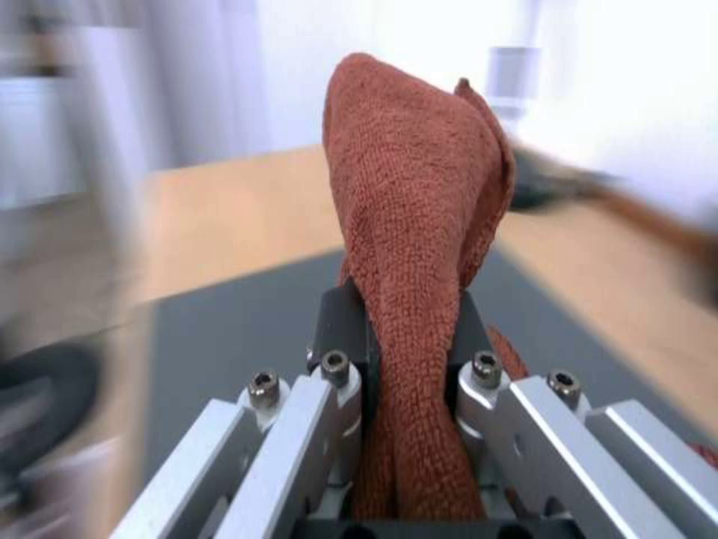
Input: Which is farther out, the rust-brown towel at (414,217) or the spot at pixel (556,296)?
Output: The spot at pixel (556,296)
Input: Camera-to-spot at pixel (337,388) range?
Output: 92 mm
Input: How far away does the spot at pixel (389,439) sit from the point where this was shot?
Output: 95 mm
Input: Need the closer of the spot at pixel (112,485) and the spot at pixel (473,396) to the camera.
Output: The spot at pixel (473,396)
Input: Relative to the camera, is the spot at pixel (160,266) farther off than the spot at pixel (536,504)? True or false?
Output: True
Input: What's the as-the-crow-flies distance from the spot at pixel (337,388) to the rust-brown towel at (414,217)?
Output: 46 mm
